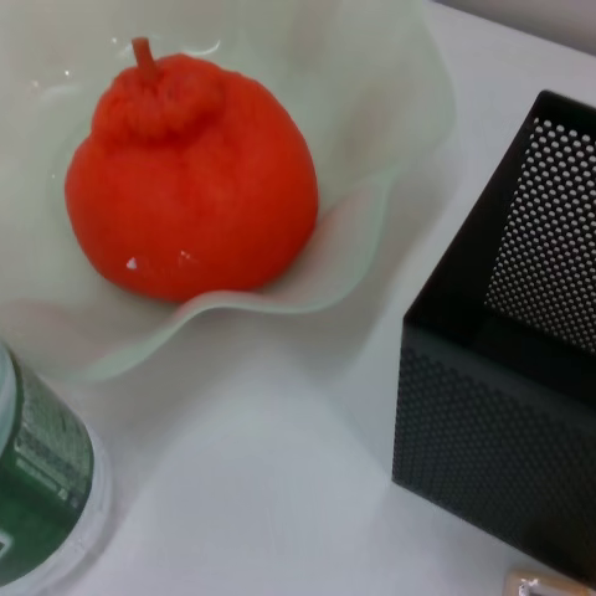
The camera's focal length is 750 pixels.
Grasp planning: width of the orange at (188, 180)?
a. 1.4 inches
b. 4.7 inches
c. 3.1 inches
d. 2.1 inches
Answer: c.
